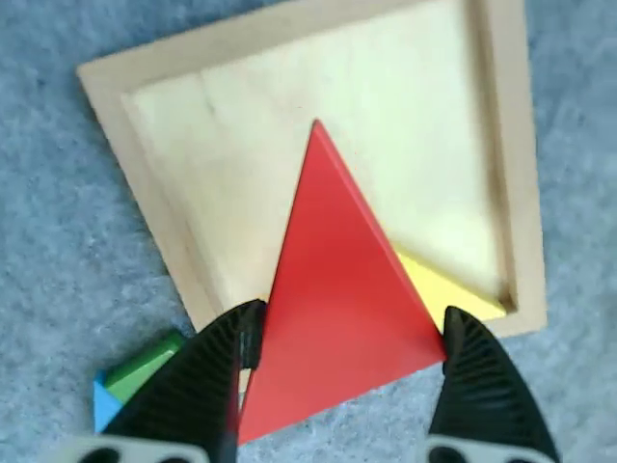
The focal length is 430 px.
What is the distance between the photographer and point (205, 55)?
0.392 feet

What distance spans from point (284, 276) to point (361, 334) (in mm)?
24

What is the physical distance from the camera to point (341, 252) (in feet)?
0.345

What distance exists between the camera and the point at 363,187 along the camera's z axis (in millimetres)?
140

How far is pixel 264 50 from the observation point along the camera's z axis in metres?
0.119

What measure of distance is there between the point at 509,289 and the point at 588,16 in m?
0.088

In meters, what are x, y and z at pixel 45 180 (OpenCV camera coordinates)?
(-0.089, -0.016, 0.141)

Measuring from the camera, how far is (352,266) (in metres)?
0.106

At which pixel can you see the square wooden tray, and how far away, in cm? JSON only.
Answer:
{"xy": [222, 135], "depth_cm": 13.3}

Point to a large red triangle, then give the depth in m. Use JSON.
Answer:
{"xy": [337, 280], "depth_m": 0.107}

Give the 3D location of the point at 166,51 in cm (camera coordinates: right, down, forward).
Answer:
(-4.2, -4.9, 11.9)

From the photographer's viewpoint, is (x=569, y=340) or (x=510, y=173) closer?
(x=510, y=173)

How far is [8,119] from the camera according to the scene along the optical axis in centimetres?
13.3

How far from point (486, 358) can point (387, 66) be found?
84mm

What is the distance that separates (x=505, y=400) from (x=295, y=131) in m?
0.091

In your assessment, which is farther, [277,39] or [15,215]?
[15,215]

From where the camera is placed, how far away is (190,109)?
130mm

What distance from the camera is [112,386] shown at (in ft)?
0.542

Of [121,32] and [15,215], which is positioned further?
[15,215]
